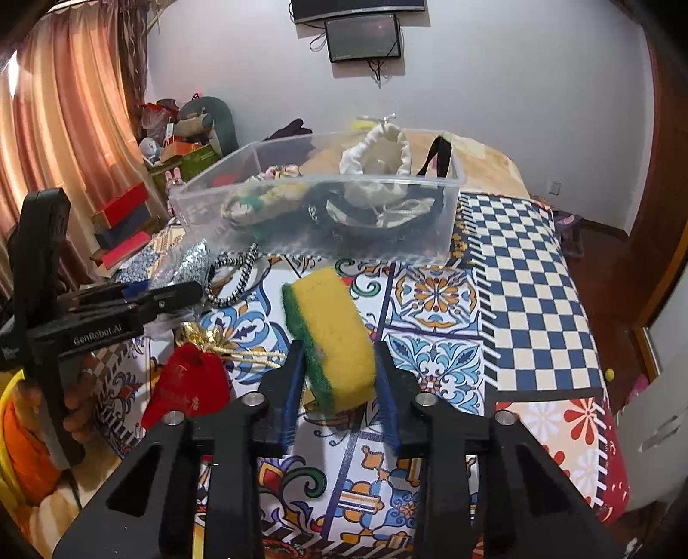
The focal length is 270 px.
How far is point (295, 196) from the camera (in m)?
0.182
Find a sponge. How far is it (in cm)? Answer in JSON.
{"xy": [321, 313], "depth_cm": 12.0}
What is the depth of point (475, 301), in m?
0.168
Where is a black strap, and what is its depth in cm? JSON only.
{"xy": [440, 148], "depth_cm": 18.3}
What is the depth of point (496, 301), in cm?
16.4
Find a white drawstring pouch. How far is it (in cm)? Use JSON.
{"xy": [383, 152], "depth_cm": 20.9}
